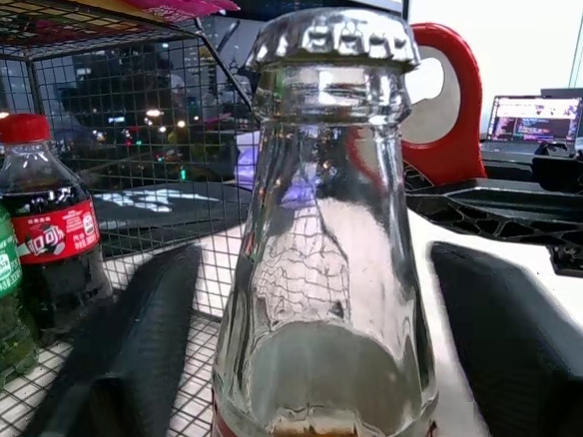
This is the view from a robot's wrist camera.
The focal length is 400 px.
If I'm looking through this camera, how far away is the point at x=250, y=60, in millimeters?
84 millimeters
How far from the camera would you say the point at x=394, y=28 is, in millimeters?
77 millimeters
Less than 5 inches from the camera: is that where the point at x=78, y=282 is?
no
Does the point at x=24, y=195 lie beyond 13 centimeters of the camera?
yes
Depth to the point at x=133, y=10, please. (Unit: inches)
7.8 inches
